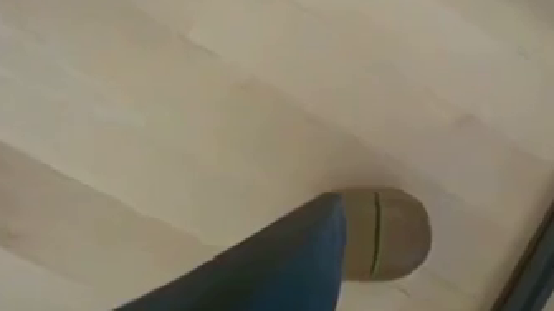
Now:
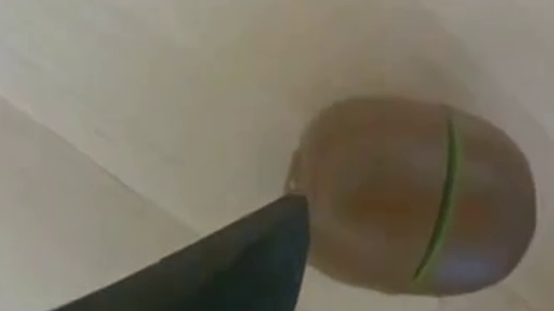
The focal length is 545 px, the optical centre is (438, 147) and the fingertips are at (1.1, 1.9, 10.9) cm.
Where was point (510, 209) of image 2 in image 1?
[412, 228]
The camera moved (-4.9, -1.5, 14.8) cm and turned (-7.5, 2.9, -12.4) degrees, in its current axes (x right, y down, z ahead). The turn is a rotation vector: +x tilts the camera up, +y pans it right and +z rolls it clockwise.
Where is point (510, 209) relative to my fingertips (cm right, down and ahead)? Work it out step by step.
Same point in image 1: (412, 228)
Lens distortion: small
Corrected for the turn = (412, 228) rotated by (7.5, -2.9, 12.4) degrees = (376, 146)
Shift in x = 376 - 510 = -134 px
Pixels from centre = 376 - 438 = -62 px
Depth = (focal length × move right - pixels from centre × move ahead) / shift = (545 × (-4.9) - (-62) × 14.8) / (-134) = (-2670.5 - (-917.6)) / (-134) = -1752.9 / (-134) = 13.1 cm
Right of the camera = (x - centre x) × depth / focal length = (510 - 438) × 13.1 / 545 = 1.7 cm
Down from the camera = (y - centre y) × depth / focal length = (209 - 147) × 13.1 / 545 = 1.5 cm
Offset = (right, down, depth) - fingertips = (1.7, 1.5, 13.1) - (1.1, 1.9, 10.9) = (0.6, -0.4, 2.2) cm
Would closing now pinch that exact spot? no
